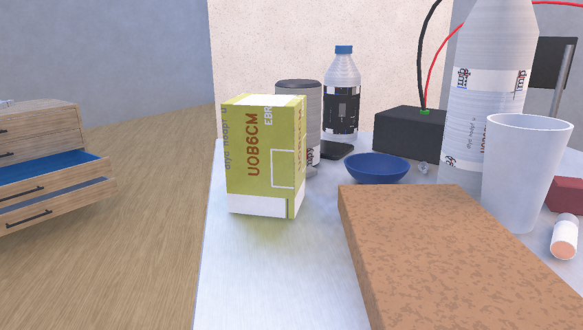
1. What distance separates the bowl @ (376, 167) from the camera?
0.505 metres.
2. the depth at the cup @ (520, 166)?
Its depth is about 0.328 metres.
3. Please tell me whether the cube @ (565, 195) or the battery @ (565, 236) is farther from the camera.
That would be the cube.
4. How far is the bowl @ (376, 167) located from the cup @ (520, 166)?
It comes to 0.198 metres.
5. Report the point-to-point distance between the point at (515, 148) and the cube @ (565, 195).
~0.121 metres
